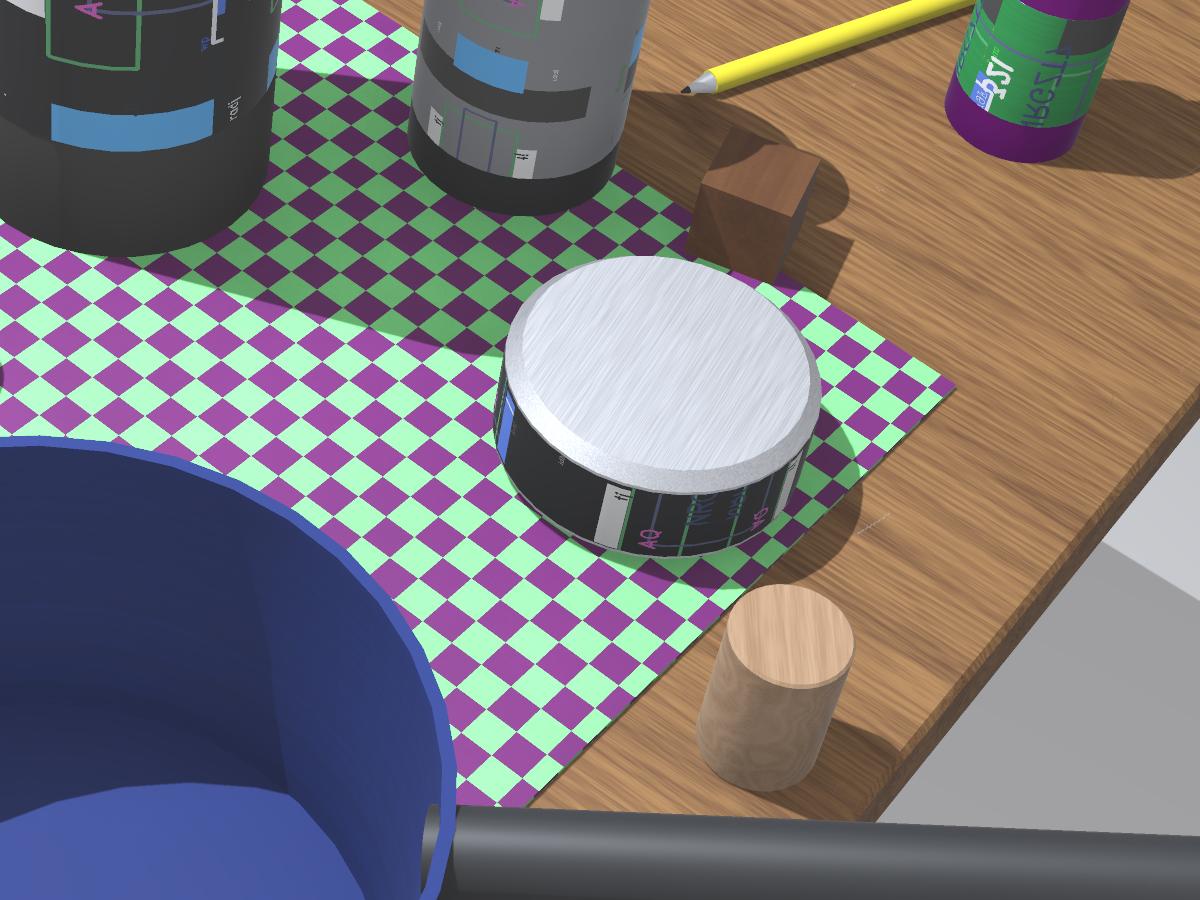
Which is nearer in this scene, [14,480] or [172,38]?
[14,480]

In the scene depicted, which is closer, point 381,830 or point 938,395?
point 381,830

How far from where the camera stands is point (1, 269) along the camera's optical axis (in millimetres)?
731

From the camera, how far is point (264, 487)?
69.4 cm

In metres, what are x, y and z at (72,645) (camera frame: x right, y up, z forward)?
(-0.123, -0.046, 0.618)

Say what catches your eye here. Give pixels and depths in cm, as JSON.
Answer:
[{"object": "cylinder", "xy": [774, 686], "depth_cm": 62.3}]

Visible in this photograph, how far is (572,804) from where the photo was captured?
64.5 cm

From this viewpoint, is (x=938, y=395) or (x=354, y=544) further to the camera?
(x=938, y=395)

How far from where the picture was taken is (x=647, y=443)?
67.7 cm

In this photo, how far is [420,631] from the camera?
2.199 ft

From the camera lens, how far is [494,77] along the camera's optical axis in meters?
0.738

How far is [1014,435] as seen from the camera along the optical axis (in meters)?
0.750

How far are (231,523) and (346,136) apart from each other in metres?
0.238

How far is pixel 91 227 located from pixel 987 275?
26.3cm

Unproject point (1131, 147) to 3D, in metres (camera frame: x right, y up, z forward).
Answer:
(0.169, 0.096, 0.842)

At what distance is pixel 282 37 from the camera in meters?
0.812

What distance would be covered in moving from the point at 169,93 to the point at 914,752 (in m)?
0.260
